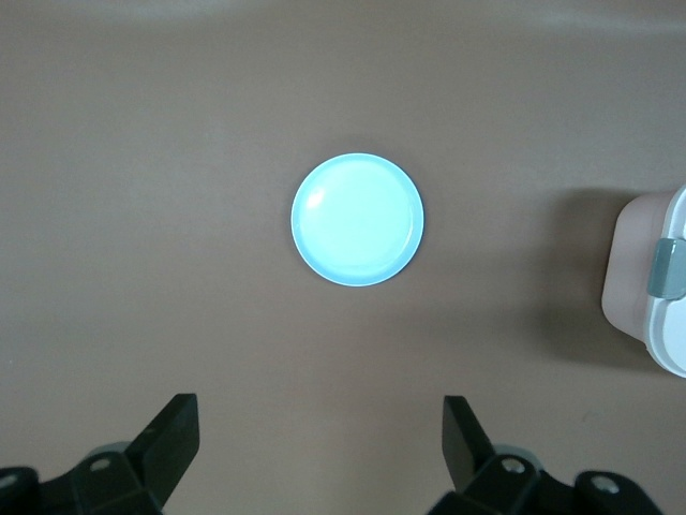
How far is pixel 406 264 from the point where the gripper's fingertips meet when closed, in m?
0.454

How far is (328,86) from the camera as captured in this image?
0.582 metres

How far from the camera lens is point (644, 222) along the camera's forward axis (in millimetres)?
506

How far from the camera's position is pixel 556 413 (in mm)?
621

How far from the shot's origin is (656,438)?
621 millimetres

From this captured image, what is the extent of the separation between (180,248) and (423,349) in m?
0.389

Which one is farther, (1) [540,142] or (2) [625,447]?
(2) [625,447]

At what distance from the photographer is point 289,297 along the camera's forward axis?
0.613 metres

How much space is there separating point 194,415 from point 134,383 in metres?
0.566

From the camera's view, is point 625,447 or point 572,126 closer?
point 572,126

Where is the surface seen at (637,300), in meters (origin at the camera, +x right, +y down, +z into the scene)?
(0.352, 0.047, 0.498)

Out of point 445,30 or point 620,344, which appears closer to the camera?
point 445,30

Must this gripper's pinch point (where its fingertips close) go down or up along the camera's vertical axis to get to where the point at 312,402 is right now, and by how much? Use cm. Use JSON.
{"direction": "down", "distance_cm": 15.1}

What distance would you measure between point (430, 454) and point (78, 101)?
73.4 cm

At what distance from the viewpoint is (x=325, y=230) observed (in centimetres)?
59.8

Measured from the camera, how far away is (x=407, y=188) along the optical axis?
58.0 cm

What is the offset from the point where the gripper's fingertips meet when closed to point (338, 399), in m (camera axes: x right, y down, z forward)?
(-0.002, 0.145, 0.463)

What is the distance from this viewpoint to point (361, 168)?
23.00 inches

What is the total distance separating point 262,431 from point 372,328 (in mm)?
234

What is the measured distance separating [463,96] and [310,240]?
0.971 feet

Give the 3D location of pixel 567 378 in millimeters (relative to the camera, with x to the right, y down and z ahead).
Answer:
(330, 173, 616)

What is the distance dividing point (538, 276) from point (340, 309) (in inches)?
11.53

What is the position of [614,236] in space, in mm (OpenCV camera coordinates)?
(374, -36, 575)

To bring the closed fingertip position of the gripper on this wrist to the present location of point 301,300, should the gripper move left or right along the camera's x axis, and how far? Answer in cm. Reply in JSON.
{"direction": "left", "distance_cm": 5.6}

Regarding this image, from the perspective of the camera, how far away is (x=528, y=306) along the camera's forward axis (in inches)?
23.87
